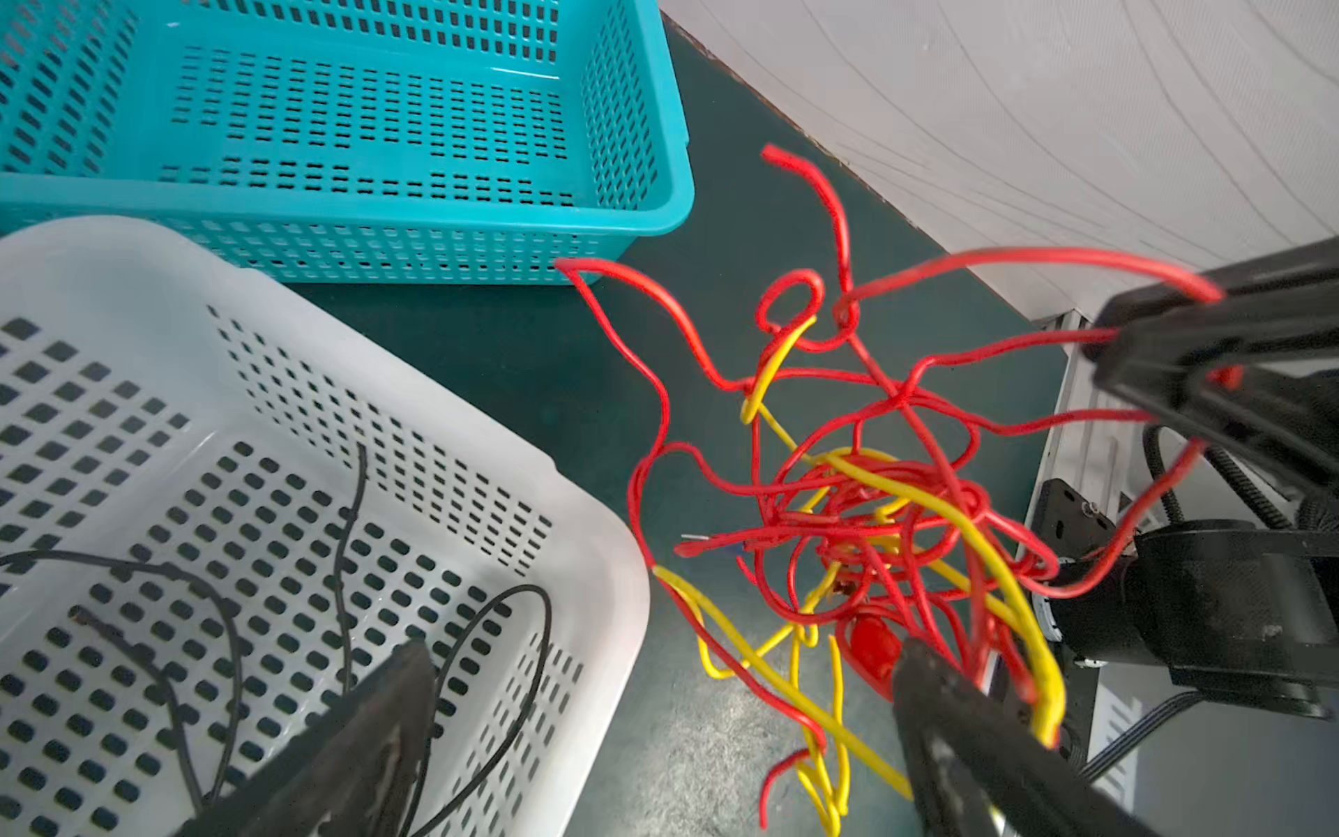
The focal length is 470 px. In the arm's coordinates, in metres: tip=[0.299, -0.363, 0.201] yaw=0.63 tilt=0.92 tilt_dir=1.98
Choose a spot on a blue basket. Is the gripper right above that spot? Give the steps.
Blue basket: at (356, 141)
Spot straight below the gripper: (594, 650)
Offset right in the image ≈ -0.172 m
Offset up in the image ≈ 0.301 m
Image right, in the arm's axes = (cos(yaw), sin(yaw)) = (cos(0.63), sin(0.63)) = (0.808, 0.589)
Image up, in the arm's axes = (-sin(yaw), cos(yaw)) = (-0.589, 0.808)
Move = offset right × image right + offset up × image up = -0.172 × (0.808, 0.589) + 0.301 × (-0.589, 0.808) = (-0.316, 0.142) m
New position = tip + move = (0.299, -0.363) + (-0.316, 0.142) = (-0.017, -0.221) m
Length of the move = √((-0.316)² + 0.142²) = 0.346 m
Lined up (within 0.02 m)? 0.346 ≥ 0.02, so no
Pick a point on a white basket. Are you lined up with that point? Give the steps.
White basket: at (192, 396)
Spot straight below the gripper: (594, 650)
Offset right in the image ≈ -0.193 m
Offset up in the image ≈ 0.104 m
Image right, in the arm's axes = (cos(yaw), sin(yaw)) = (cos(0.63), sin(0.63)) = (0.808, 0.589)
Image up, in the arm's axes = (-sin(yaw), cos(yaw)) = (-0.589, 0.808)
Move = offset right × image right + offset up × image up = -0.193 × (0.808, 0.589) + 0.104 × (-0.589, 0.808) = (-0.217, -0.030) m
New position = tip + move = (0.299, -0.363) + (-0.217, -0.030) = (0.082, -0.393) m
Length of the move = √((-0.217)² + (-0.030)²) = 0.219 m
Lined up (within 0.02 m)? 0.219 ≥ 0.02, so no
